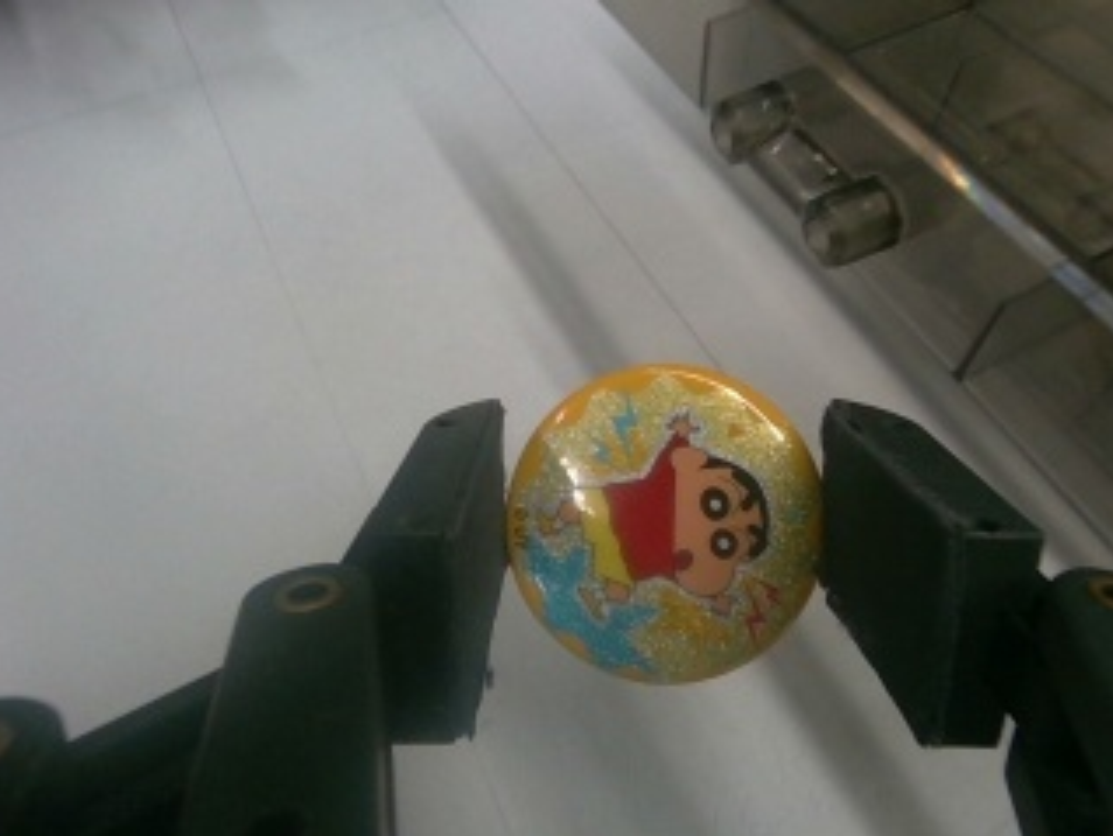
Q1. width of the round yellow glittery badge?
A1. 36 millimeters

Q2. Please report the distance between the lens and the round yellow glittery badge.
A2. 86 millimeters

